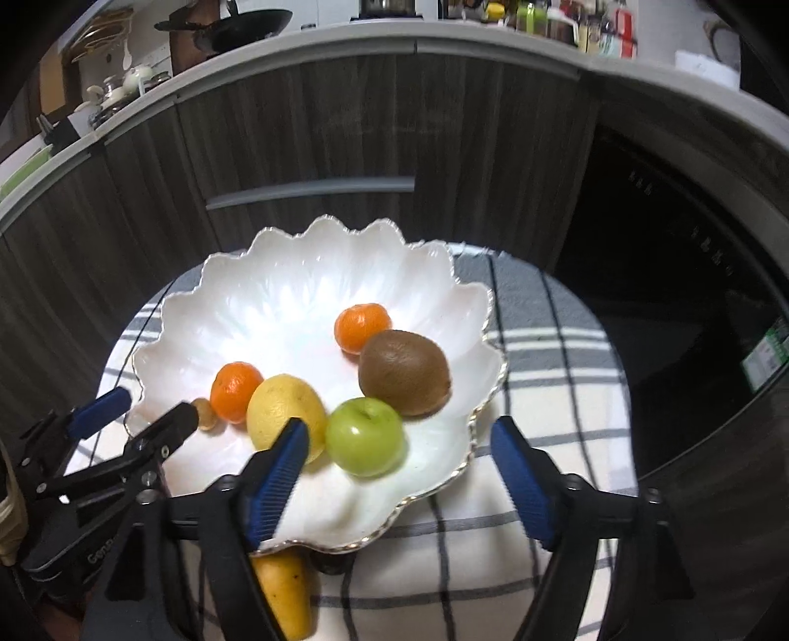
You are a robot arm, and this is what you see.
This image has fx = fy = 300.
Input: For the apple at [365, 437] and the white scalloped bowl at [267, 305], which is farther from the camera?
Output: The white scalloped bowl.
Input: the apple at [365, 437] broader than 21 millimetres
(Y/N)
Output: Y.
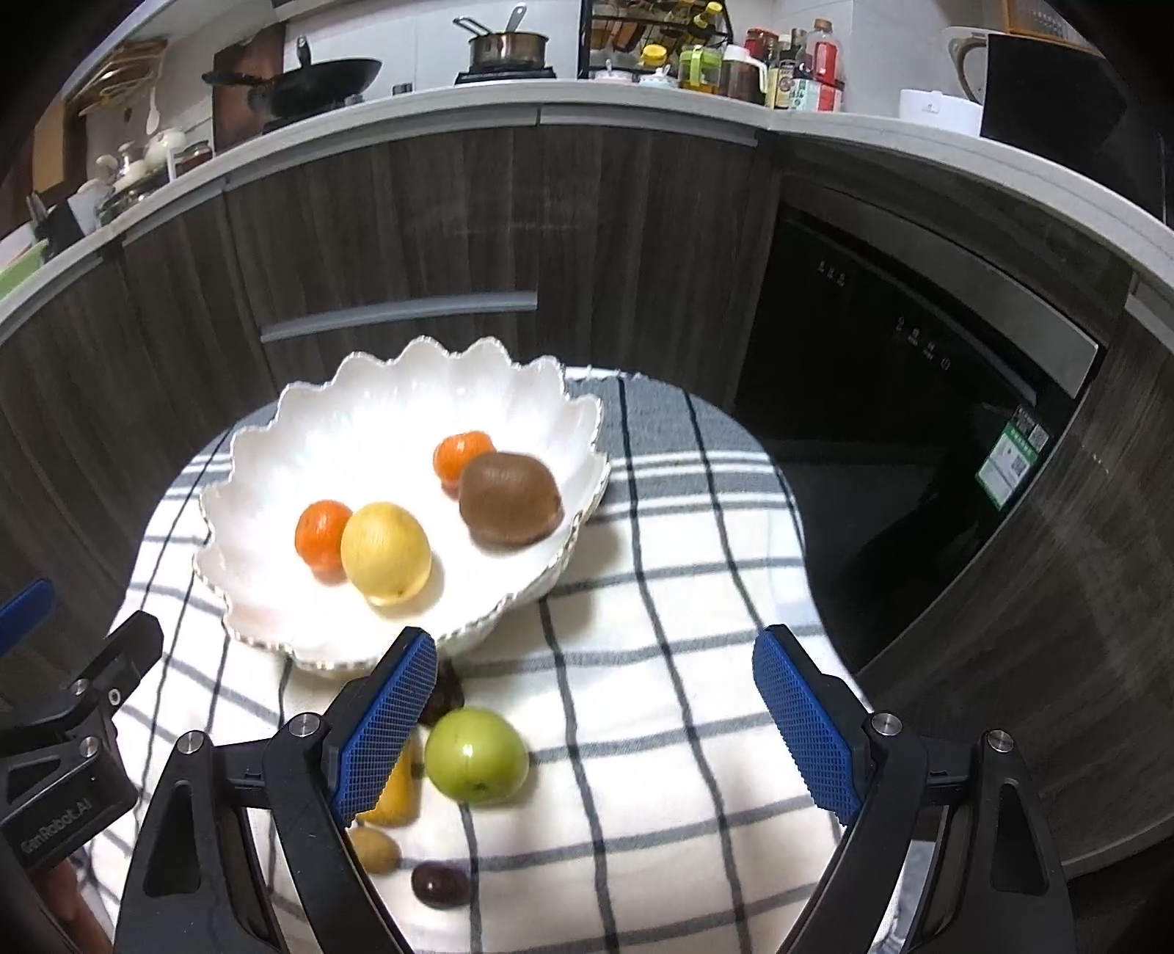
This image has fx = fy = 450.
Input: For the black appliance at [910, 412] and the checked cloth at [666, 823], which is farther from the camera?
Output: The black appliance.
